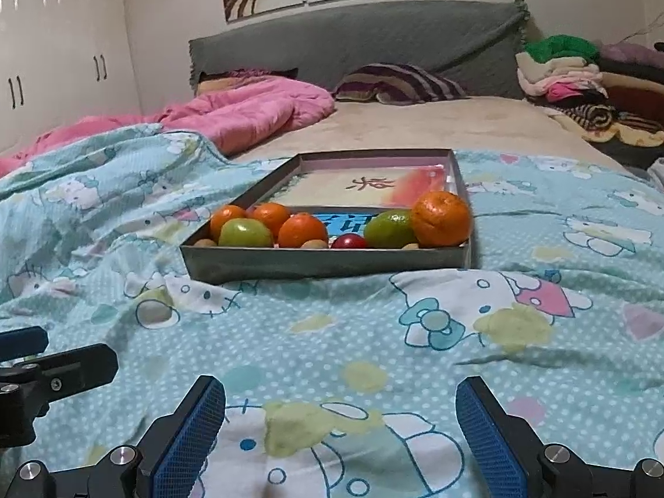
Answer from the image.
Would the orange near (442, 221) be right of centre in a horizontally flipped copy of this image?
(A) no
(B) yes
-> A
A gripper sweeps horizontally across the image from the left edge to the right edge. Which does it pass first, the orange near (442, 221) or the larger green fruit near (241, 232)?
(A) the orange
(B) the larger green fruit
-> B
